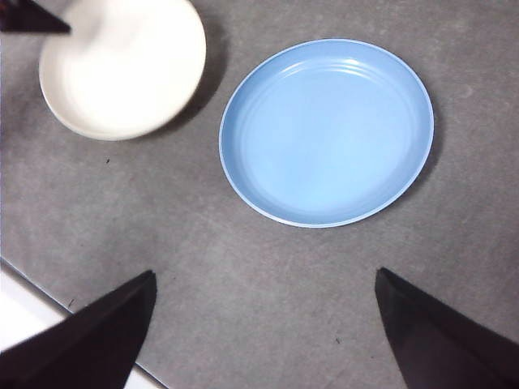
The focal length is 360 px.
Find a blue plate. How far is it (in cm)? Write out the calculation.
Pixel: (327, 129)
Opposite edges: (220, 133), (432, 133)
Span in pixels = 432 - 220 = 212 px
True span ≈ 19.8 cm
Depth = focal length × true span / span in pixels = 360 × 19.8 / 212 = 33.6 cm
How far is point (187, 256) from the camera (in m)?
0.358
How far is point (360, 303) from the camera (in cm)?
30.7
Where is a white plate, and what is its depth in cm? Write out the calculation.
Pixel: (117, 79)
Opposite edges: (40, 70), (202, 70)
Span in pixels = 202 - 40 = 162 px
True span ≈ 19.7 cm
Depth = focal length × true span / span in pixels = 360 × 19.7 / 162 = 43.8 cm
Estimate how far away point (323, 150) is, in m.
0.360
